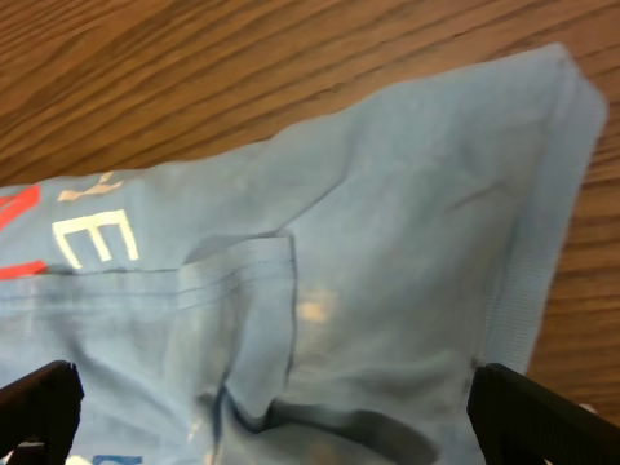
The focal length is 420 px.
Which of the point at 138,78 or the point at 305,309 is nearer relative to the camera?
the point at 305,309

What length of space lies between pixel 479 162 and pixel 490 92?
0.076ft

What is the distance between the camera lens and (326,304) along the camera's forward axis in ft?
0.507

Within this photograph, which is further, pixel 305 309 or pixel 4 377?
pixel 4 377

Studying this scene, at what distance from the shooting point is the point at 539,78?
142 mm

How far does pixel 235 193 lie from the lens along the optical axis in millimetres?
155

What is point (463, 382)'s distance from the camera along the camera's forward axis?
0.147 metres

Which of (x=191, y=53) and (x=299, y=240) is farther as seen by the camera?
(x=191, y=53)

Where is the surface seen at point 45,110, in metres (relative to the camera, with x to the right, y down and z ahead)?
(-0.134, -0.062, 0.200)

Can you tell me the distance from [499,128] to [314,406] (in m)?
0.117

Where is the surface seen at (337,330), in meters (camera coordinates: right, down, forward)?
(0.010, 0.035, 0.154)

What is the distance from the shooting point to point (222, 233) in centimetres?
15.7

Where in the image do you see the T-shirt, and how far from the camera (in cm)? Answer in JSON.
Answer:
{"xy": [382, 258], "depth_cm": 14.8}

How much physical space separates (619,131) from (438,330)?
0.087 metres

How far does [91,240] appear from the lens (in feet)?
0.538

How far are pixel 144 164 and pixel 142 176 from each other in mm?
30

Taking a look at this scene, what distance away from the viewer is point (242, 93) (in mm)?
173

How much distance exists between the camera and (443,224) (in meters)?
0.145
